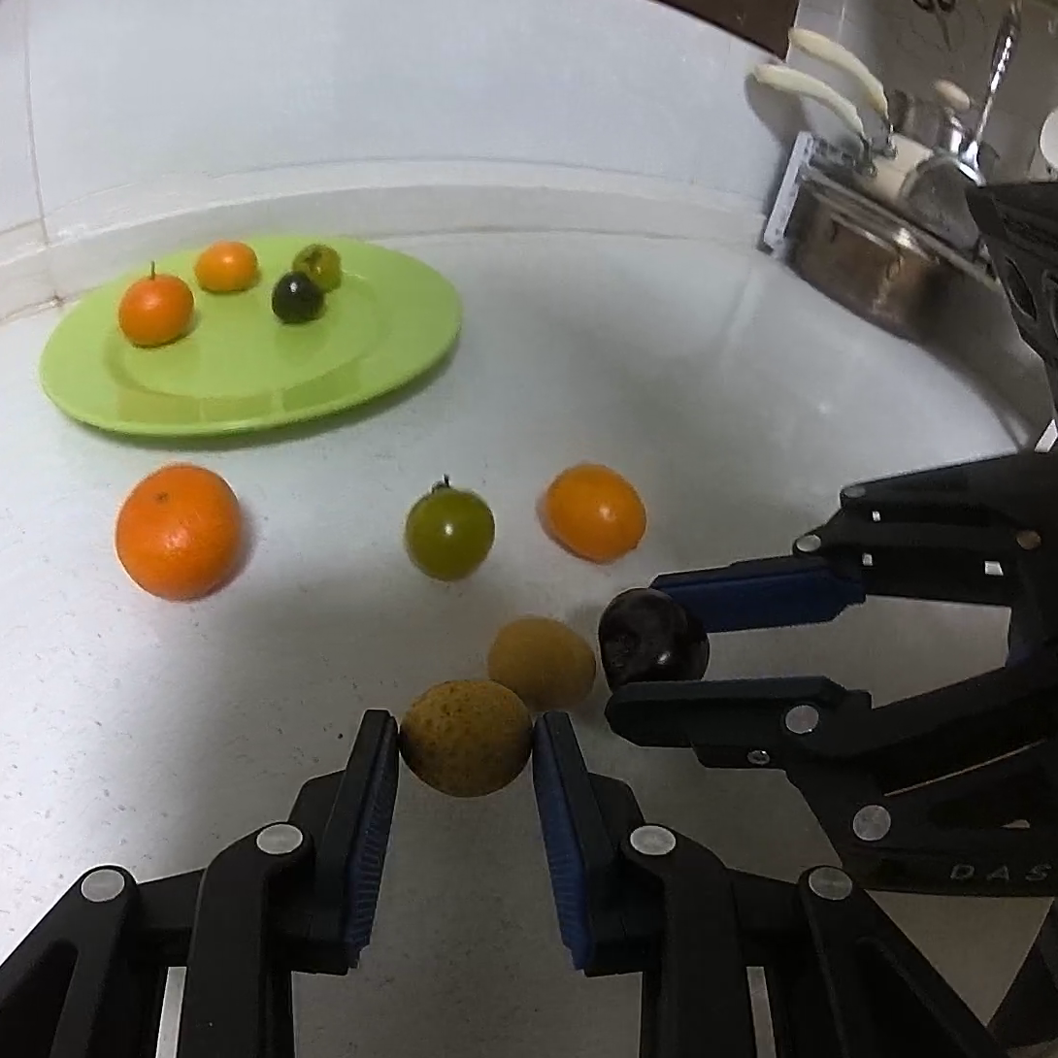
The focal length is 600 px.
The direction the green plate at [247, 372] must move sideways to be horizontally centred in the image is right.
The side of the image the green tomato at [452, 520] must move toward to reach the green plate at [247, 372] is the left.
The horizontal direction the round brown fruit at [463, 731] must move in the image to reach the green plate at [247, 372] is left.
